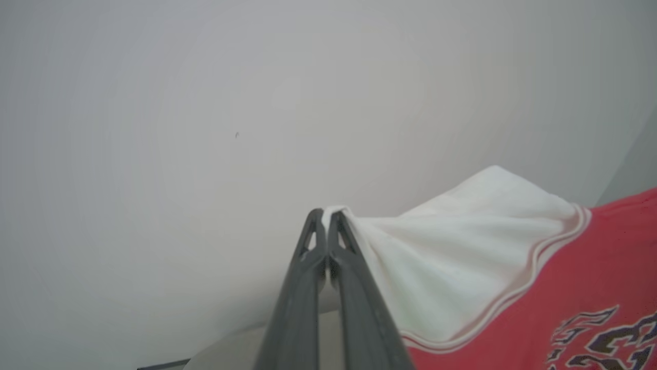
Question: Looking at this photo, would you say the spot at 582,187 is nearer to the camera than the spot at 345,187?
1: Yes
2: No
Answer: 2: No

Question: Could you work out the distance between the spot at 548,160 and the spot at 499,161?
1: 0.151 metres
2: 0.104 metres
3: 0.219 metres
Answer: 2: 0.104 metres

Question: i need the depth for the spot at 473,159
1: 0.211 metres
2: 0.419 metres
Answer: 2: 0.419 metres

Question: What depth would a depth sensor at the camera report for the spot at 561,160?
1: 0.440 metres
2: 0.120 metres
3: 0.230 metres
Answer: 1: 0.440 metres

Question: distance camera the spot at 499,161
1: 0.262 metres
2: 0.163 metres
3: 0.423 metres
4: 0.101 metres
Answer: 3: 0.423 metres

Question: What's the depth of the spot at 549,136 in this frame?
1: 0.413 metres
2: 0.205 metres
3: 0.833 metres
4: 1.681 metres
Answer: 1: 0.413 metres

